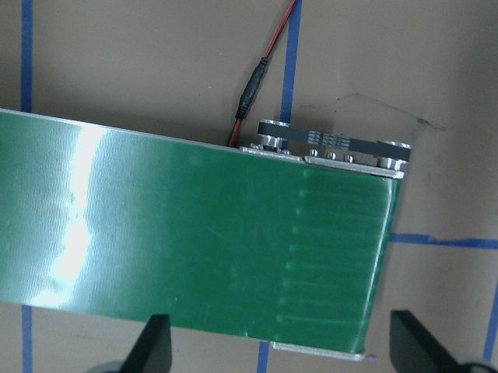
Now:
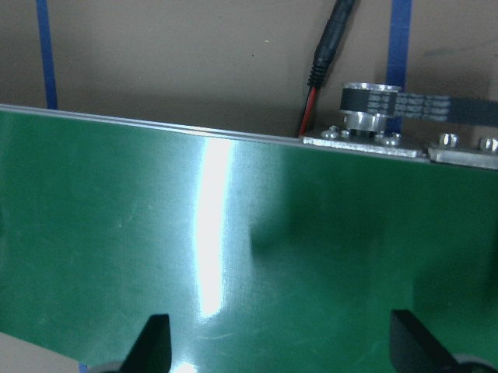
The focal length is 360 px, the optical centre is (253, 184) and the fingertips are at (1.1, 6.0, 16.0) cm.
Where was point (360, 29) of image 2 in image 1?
[266, 88]
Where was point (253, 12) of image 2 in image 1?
[201, 68]
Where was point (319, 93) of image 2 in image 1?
[241, 122]
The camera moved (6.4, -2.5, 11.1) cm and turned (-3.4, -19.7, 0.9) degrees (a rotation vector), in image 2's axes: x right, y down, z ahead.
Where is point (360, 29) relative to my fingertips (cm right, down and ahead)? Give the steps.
Same point in image 1: (266, 88)
Lens distortion: small
With the camera's turn undone = (266, 88) rotated by (3.4, 19.7, -0.9) degrees = (396, 55)
Parallax in x = 396 - 360 = 36 px
Pixels from centre = 396 - 253 = 143 px
Depth = (focal length × move right - pixels from centre × move ahead) / parallax = (360 × 6.4 - 143 × 11.1) / 36 = (2304 - 1587.3) / 36 = 716.7 / 36 = 19.9 cm
Right of the camera = (x - centre x) × depth / focal length = (360 - 253) × 19.9 / 360 = 5.9 cm
Down from the camera = (y - centre y) × depth / focal length = (29 - 184) × 19.9 / 360 = -8.6 cm
Offset = (right, down, depth) - fingertips = (5.9, -8.6, 19.9) - (1.1, 6.0, 16.0) = (4.8, -14.6, 3.9) cm
Between the fingers? no
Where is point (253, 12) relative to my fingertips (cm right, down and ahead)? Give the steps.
Same point in image 1: (201, 68)
Lens distortion: small
With the camera's turn undone = (201, 68) rotated by (3.4, 19.7, -0.9) degrees = (324, 42)
Parallax in x = 324 - 253 = 71 px
Pixels from centre = 324 - 253 = 71 px
Depth = (focal length × move right - pixels from centre × move ahead) / parallax = (360 × 6.4 - 71 × 11.1) / 71 = (2304 - 788.1) / 71 = 1515.9 / 71 = 21.4 cm
Right of the camera = (x - centre x) × depth / focal length = (253 - 253) × 21.4 / 360 = 0.0 cm
Down from the camera = (y - centre y) × depth / focal length = (12 - 184) × 21.4 / 360 = -10.2 cm
Offset = (right, down, depth) - fingertips = (0.0, -10.2, 21.4) - (1.1, 6.0, 16.0) = (-1.1, -16.2, 5.4) cm
Between the fingers? no
